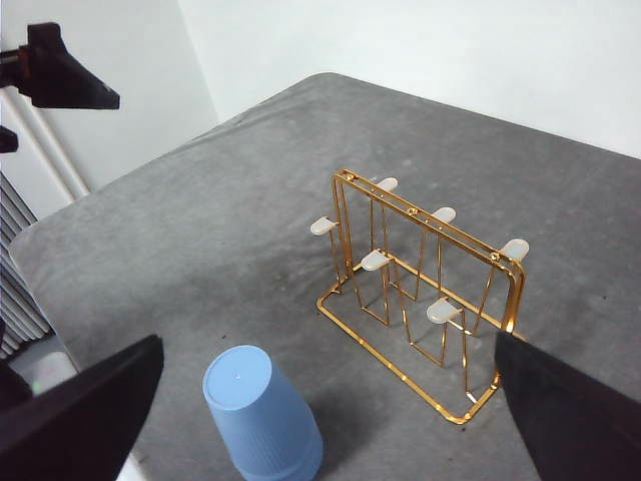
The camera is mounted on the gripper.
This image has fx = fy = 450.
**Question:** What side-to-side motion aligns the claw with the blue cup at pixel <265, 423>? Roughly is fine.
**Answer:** It's 0.05 metres left.

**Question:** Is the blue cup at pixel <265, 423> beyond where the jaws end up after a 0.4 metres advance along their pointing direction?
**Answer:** No.

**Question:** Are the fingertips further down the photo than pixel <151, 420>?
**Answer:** No.

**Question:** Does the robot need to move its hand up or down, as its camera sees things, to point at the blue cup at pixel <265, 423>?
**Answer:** It has to go down to point at the blue cup at pixel <265, 423>.

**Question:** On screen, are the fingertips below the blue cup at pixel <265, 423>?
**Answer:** No.

